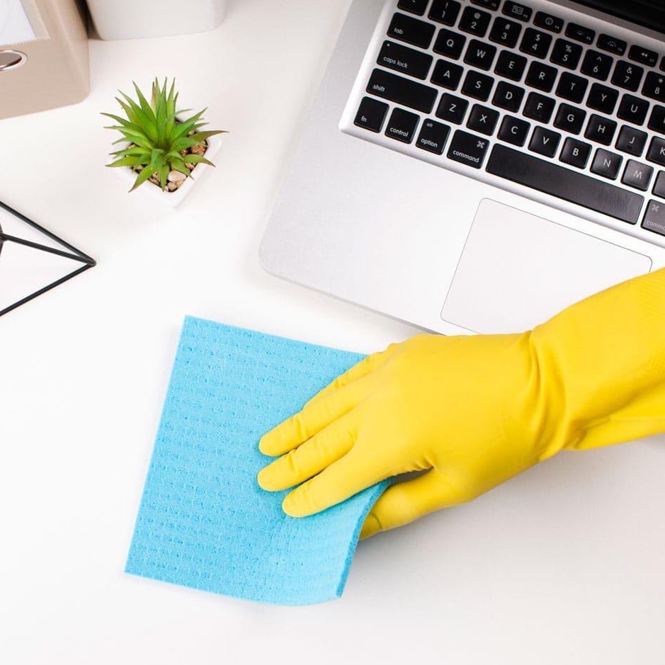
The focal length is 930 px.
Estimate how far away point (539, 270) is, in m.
0.554
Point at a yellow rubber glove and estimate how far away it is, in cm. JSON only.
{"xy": [505, 401], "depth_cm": 49.8}
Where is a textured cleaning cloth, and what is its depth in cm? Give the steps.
Location: (225, 467)
Edge pixels: (229, 326), (246, 598)
Apparent size = √((246 − 229)² + (598 − 326)²) = 273 px
Real size ≈ 15.9 cm
Distance from the camera = focal length × real size ÷ apparent size = 930 × 15.9 ÷ 273 = 54.2 cm
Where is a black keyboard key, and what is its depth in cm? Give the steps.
Location: (565, 184)
Edge pixels: (491, 156), (639, 211)
Apparent size = √((639 − 491)² + (211 − 156)²) = 158 px
Real size ≈ 9.4 cm
Distance from the camera = focal length × real size ÷ apparent size = 930 × 9.4 ÷ 158 = 55.3 cm
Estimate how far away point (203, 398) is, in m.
0.549
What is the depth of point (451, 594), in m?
0.551
